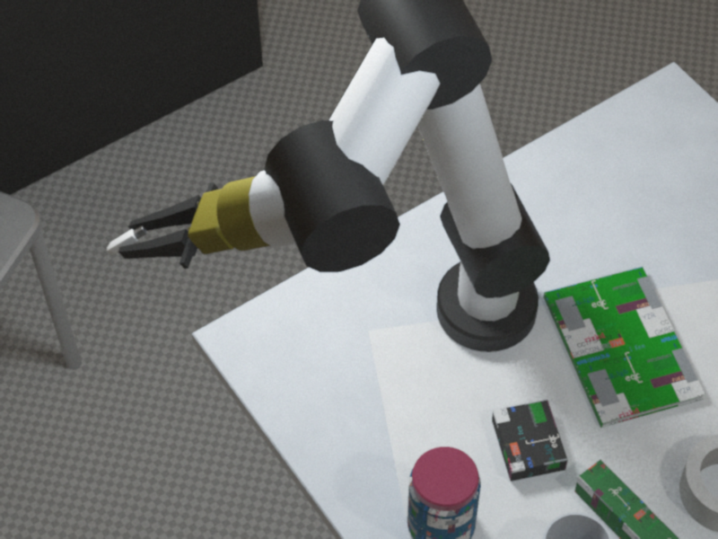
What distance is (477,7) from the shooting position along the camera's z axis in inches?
132.64

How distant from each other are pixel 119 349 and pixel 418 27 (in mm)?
1544

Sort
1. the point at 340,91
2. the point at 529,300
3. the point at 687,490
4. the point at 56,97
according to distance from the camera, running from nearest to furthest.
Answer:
the point at 687,490 → the point at 529,300 → the point at 56,97 → the point at 340,91

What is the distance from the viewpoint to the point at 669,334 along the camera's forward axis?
6.511 ft

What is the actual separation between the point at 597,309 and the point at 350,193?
0.668m

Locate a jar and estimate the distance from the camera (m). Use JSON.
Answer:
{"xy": [443, 495], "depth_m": 1.733}

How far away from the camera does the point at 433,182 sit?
310.2cm

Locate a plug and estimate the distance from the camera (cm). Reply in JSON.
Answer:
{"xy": [126, 240], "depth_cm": 161.6}

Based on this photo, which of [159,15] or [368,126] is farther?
[159,15]

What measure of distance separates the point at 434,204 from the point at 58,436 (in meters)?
1.006

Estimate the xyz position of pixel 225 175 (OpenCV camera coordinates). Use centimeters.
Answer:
(-26.9, -18.9, 311.5)

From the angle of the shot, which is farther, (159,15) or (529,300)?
(159,15)

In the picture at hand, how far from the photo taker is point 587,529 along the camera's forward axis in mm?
1785

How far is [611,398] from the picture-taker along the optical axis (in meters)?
1.933

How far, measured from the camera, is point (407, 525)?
185.2cm

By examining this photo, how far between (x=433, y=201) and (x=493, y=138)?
446mm

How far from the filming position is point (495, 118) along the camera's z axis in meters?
3.194

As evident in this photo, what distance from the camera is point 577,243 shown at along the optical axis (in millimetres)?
2081

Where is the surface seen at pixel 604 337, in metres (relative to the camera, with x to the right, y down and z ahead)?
(0.315, 0.087, 1.983)
